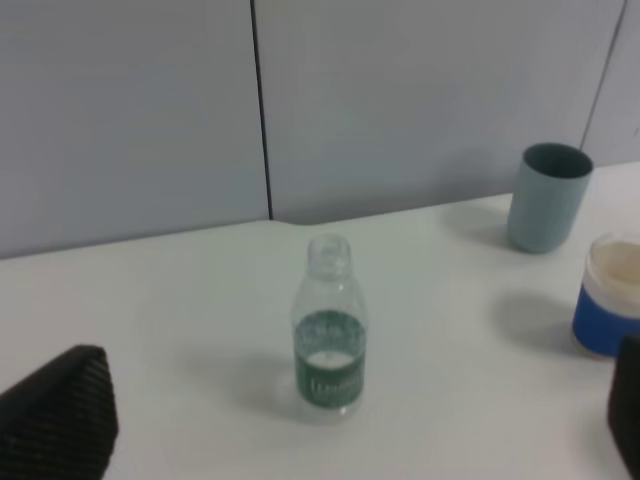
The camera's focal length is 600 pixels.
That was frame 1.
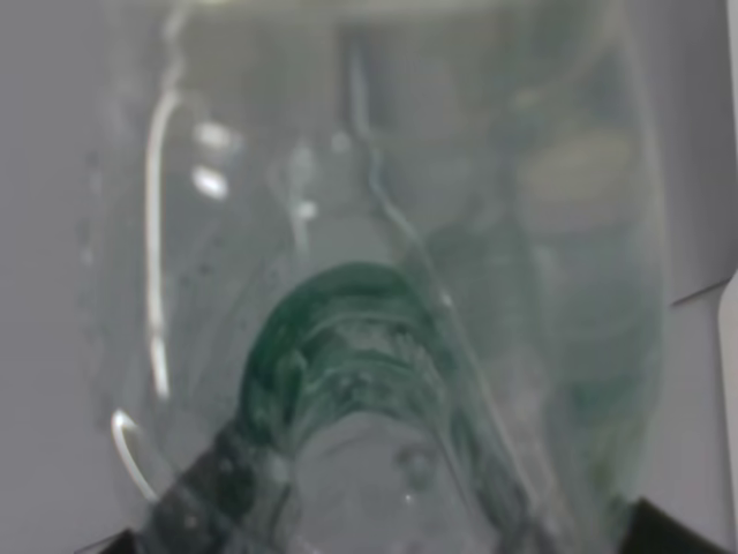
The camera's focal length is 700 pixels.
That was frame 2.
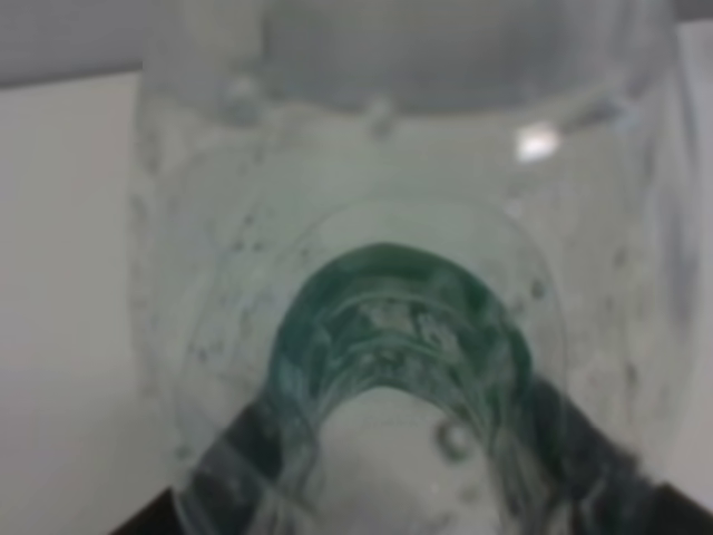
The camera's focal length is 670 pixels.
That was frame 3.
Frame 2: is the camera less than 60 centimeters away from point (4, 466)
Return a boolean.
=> True
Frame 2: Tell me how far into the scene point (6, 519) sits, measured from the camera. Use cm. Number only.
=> 32.8
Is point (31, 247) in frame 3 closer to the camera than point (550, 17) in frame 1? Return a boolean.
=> True
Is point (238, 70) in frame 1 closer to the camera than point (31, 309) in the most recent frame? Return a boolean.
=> False
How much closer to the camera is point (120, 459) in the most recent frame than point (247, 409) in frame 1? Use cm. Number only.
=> 33.5
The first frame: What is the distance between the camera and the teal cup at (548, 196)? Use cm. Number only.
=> 66.0
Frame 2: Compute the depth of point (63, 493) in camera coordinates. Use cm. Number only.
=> 33.7
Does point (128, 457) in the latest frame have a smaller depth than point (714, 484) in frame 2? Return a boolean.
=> True
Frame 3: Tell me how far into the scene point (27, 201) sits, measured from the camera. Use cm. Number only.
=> 26.4
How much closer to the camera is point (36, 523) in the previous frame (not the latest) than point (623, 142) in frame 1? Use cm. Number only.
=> 50.3
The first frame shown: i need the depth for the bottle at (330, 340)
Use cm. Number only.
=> 46.1
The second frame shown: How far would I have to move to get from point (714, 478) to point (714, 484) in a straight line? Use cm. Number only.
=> 0.5
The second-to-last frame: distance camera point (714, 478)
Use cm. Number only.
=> 50.1
